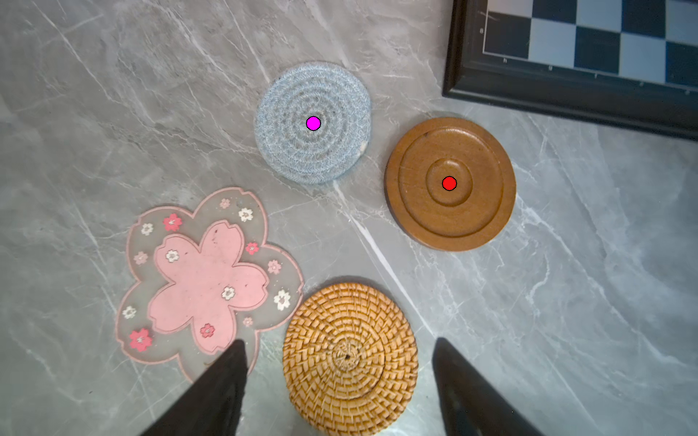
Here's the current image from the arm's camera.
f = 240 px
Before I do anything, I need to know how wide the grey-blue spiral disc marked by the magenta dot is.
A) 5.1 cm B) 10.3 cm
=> B
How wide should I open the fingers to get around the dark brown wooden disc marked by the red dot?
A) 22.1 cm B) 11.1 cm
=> B
